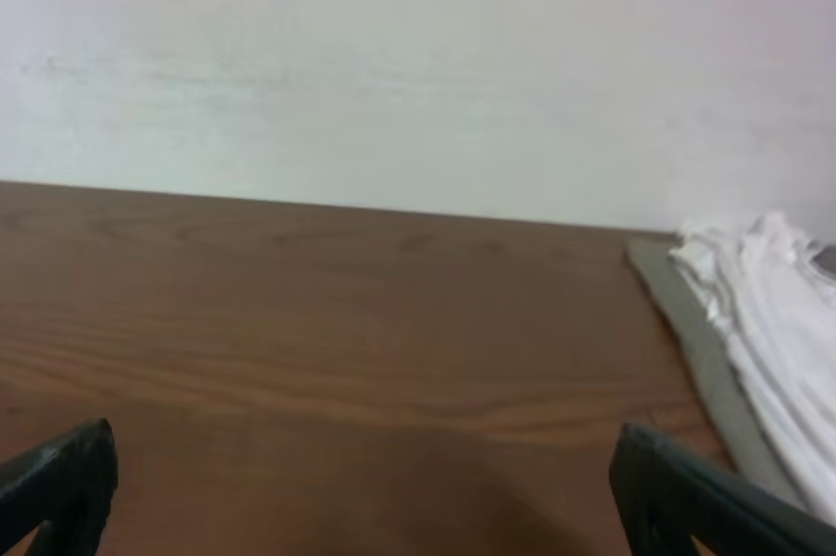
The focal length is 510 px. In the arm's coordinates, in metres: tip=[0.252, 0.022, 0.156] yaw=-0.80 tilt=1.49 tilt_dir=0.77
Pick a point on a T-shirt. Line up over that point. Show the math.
T-shirt: pixel (787, 342)
Going straight down, the gripper lands: below the image
Error right in the image ≈ 0.323 m
Error up in the image ≈ 0.242 m
Image right, in the arm's axes = (cos(yaw), sin(yaw)) = (cos(-0.80), sin(-0.80)) = (0.697, -0.717)
Image up, in the arm's axes = (-sin(yaw), cos(yaw)) = (0.717, 0.697)
Move = error right · image right + error up · image up = 0.323 · (0.697, -0.717) + 0.242 · (0.717, 0.697) = (0.399, -0.063) m
Target = tip + move = (0.252, 0.022) + (0.399, -0.063) = (0.651, -0.041) m
Distance to move = √(0.399² + (-0.063)²) = 0.404 m
Lined up already (within 0.02 m)? 0.404 ≥ 0.02, so no
